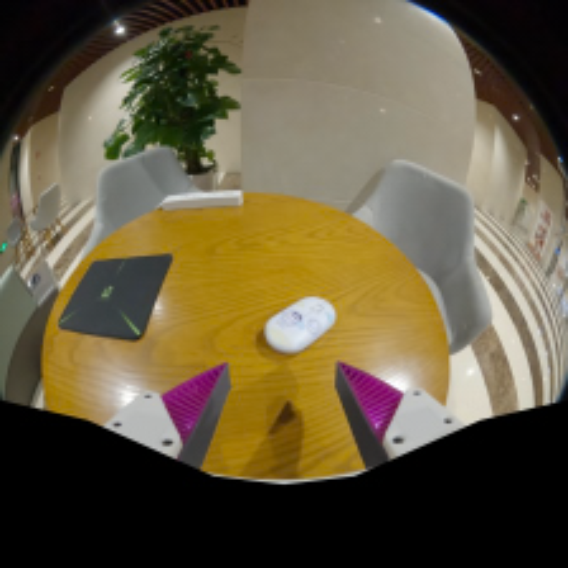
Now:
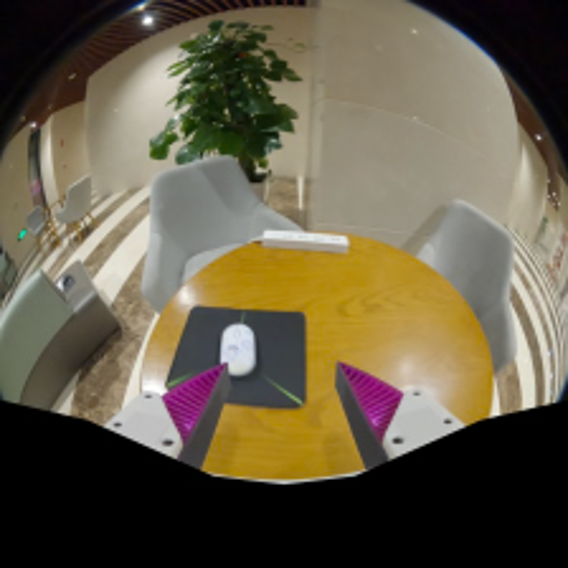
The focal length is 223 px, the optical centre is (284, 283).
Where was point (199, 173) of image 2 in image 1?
[138, 165]
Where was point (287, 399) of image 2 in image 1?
[127, 328]
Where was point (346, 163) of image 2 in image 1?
[267, 135]
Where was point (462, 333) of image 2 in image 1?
[381, 273]
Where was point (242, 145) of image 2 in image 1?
[181, 137]
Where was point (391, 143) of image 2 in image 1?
[314, 110]
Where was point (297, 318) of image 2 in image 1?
[164, 260]
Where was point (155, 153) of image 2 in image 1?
[109, 154]
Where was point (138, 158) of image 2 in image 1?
[104, 164]
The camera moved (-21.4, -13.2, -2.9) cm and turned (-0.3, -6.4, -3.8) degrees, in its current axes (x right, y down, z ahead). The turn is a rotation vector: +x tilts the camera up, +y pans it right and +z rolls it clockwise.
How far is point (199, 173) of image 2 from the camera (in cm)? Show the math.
Same point in image 1: (138, 165)
Lens distortion: too large to triangulate
Depth ≈ 97.3 cm
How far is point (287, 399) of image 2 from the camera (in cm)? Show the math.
Same point in image 1: (127, 328)
Lens distortion: too large to triangulate
Depth ≈ 32.6 cm
